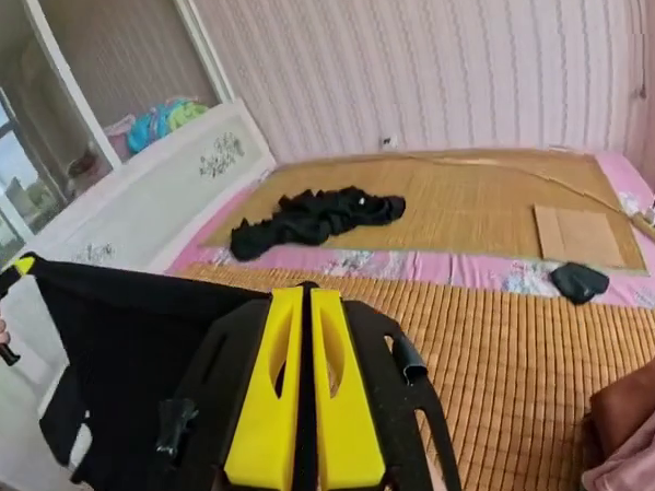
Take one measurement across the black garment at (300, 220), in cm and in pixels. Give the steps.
Actual span ≈ 82.6 cm
Edges: (229, 240), (393, 195)
Span in pixels = √((393 − 229)² + (240 − 195)²) = 170 px
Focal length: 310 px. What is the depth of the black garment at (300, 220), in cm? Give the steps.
Distance = focal length × actual span / span in pixels = 310 × 82.6 / 170 = 150.6 cm
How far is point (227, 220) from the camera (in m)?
1.813
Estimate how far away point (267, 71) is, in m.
1.755
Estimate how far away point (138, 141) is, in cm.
170.1
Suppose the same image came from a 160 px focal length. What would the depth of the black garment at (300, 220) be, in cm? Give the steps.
Distance = focal length × actual span / span in pixels = 160 × 82.6 / 170 = 77.7 cm
